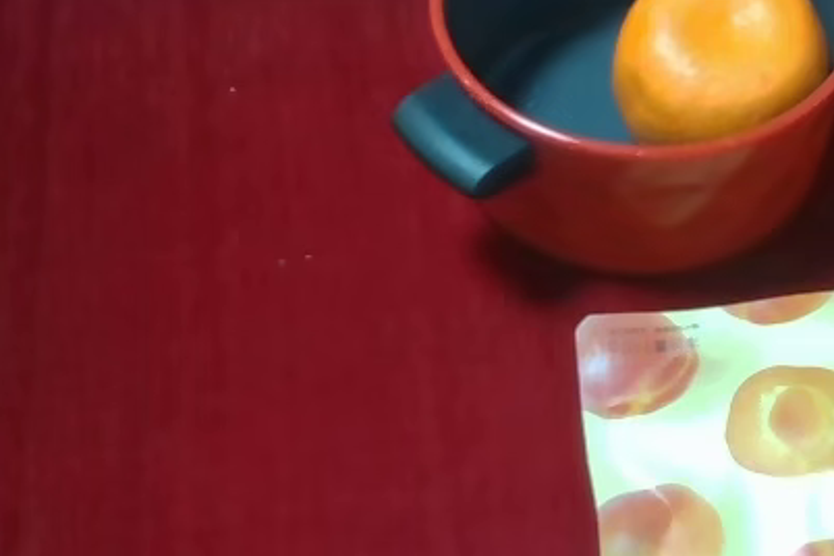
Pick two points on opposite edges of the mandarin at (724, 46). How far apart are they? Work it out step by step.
Physical size ~ 7.1 cm
Opposite edges: (612, 75), (819, 23)
Size in pixels = sqrt((819 - 612)**2 + (75 - 23)**2) = 213 px
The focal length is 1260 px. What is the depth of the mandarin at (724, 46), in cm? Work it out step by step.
Depth = focal length * physical size / size in pixels = 1260 * 7.1 / 213 = 42.0 cm
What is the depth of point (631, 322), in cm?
42.3
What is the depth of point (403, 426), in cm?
41.7
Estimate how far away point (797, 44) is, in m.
0.421
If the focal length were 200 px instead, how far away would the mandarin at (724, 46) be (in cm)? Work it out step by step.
Depth = focal length * physical size / size in pixels = 200 * 7.1 / 213 = 6.7 cm
